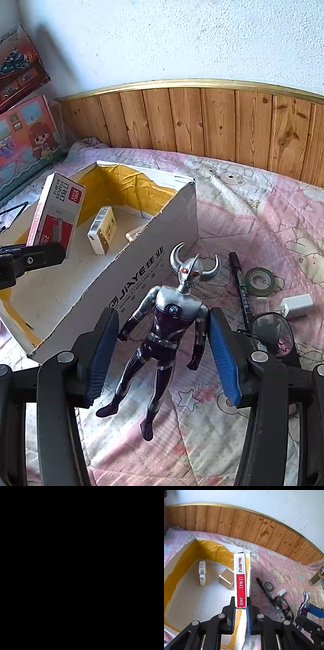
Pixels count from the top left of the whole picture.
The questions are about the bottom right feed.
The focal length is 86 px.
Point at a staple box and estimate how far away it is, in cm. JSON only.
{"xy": [240, 580], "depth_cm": 10.0}
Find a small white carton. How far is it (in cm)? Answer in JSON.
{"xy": [202, 573], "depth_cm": 26.4}
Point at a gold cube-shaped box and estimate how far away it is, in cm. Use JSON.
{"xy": [226, 579], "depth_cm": 28.7}
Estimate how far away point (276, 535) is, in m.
0.507
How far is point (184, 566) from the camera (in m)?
0.264
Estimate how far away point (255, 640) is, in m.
0.220
